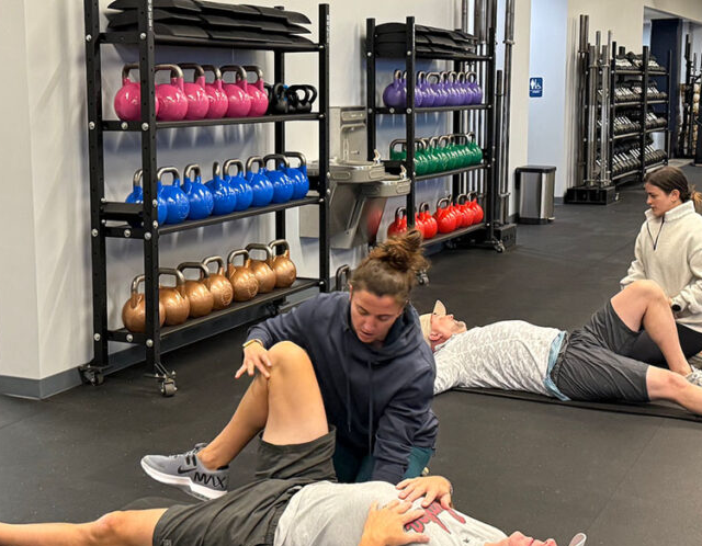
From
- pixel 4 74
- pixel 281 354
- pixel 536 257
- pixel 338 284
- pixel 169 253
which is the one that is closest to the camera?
pixel 281 354

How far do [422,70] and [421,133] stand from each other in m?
0.55

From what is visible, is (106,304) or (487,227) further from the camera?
(487,227)

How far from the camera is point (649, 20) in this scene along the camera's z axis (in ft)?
63.9

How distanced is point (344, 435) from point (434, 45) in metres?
5.34

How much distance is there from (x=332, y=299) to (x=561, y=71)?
9839mm

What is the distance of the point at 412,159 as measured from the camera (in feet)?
25.0

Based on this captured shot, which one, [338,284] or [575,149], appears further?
[575,149]

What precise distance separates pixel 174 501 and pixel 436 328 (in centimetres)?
185

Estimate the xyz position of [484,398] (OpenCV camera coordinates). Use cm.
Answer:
(61, 57, 479)

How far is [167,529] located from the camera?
284 cm

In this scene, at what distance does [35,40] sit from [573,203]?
30.2ft

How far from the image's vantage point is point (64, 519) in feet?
11.2

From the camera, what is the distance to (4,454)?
13.1ft

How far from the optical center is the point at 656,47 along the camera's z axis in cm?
2017

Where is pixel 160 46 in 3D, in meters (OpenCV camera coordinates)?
(-1.00, -1.19, 5.49)

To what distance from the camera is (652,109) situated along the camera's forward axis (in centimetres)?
1724

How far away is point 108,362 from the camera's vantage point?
16.7 ft

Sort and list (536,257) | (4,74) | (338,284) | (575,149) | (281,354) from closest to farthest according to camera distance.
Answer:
(281,354), (4,74), (338,284), (536,257), (575,149)

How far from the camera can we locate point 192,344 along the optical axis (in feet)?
19.0

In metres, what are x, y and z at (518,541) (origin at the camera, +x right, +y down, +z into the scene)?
(0.40, 0.64, 2.49)

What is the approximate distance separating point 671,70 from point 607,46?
7302 mm

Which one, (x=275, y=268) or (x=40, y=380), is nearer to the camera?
(x=40, y=380)
